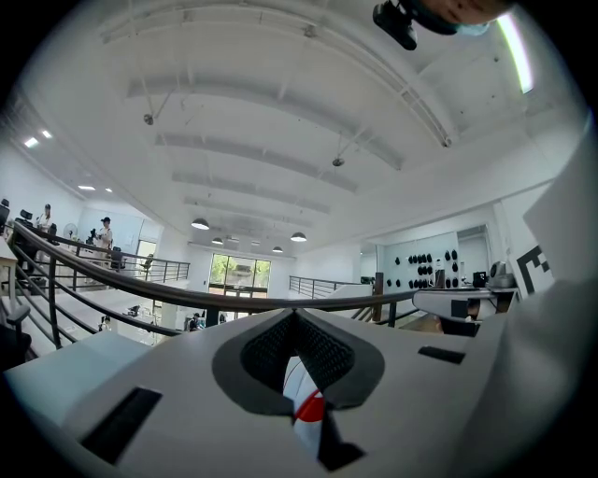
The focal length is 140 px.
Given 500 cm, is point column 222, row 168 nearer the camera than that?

Yes.

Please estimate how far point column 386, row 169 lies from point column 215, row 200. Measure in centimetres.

The 3D distance between point column 386, row 169 and point column 215, row 200 comes to 519 cm.

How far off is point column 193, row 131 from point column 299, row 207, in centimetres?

The real-world distance between point column 299, row 207 and point column 193, row 131 is approximately 371 cm.

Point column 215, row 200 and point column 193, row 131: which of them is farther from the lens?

Out of point column 215, row 200 and point column 193, row 131, the one further from the camera is point column 215, row 200.

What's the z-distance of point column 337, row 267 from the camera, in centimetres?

From where the picture was taken, point column 337, row 267 is about 447 cm away.

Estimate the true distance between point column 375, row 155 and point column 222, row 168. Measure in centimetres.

In the real scene, point column 375, row 155 and point column 222, row 168 are separated by 351 cm, point to point.

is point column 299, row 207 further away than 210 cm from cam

Yes.

